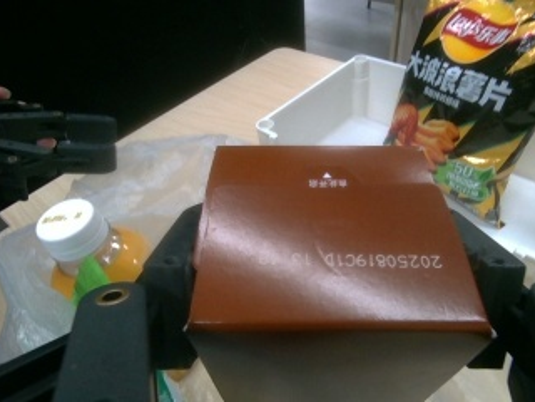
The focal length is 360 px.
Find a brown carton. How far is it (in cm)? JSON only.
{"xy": [331, 233], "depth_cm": 7.6}
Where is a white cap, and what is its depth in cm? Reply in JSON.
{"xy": [72, 230], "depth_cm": 18.0}
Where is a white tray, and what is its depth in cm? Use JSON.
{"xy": [323, 118], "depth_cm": 45.4}
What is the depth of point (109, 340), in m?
0.057
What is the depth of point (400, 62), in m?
1.776
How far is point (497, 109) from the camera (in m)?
0.295
